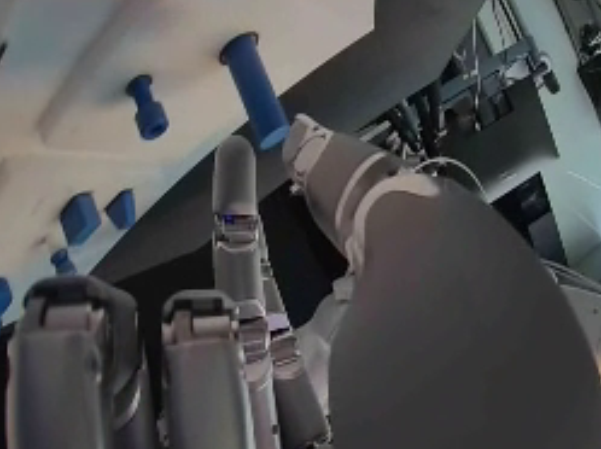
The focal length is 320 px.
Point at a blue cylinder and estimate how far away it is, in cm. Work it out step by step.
Location: (240, 56)
Edge pixels: (235, 39), (273, 146)
Size in the image = √((273 - 235)² + (146 - 39)²) = 114 px
Physical size ≈ 4.6 cm
Depth = focal length × physical size / size in the image = 320 × 4.6 / 114 = 12.9 cm
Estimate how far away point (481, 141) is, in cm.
135.9
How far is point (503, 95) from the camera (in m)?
1.33
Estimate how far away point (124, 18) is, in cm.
8.3
